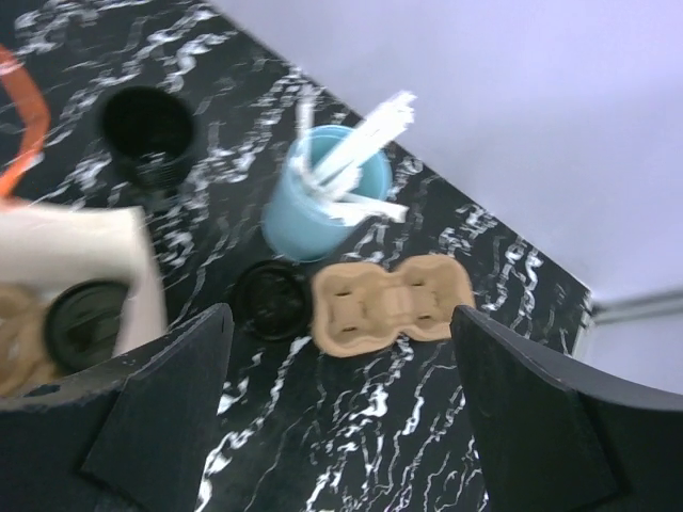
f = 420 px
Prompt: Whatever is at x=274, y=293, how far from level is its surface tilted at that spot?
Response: 9°.

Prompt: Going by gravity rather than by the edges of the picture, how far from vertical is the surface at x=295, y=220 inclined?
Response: 1°.

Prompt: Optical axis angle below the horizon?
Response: 64°.

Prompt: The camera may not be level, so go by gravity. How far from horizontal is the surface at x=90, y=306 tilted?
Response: 7°.

